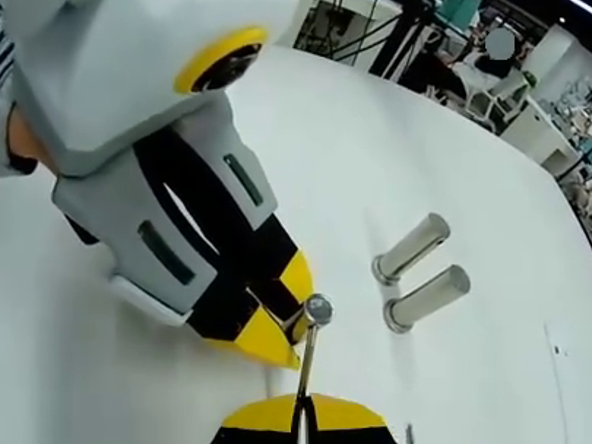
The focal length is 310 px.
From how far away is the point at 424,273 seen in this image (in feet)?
0.802

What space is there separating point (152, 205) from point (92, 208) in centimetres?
2.2

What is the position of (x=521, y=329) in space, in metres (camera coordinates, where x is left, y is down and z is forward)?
(-0.248, 0.108, 0.257)

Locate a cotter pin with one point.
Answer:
[301,373]

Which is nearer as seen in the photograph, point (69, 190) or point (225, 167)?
point (69, 190)

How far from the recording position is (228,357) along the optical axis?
153 mm

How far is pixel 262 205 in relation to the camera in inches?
5.40

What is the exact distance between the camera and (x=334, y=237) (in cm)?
23.1

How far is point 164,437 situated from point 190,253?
9.8cm

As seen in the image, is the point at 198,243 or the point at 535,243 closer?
the point at 198,243

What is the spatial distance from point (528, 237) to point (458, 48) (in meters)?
2.208

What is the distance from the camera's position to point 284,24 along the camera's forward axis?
2.87 inches

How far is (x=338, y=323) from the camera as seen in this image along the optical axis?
0.621 feet

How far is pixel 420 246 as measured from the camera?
7.47 inches

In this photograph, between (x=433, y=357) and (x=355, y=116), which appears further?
(x=355, y=116)

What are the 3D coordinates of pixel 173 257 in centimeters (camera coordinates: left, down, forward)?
(4.3, 1.2, 10.2)

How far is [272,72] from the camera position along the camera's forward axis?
0.361 metres

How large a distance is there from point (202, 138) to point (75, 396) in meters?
0.142
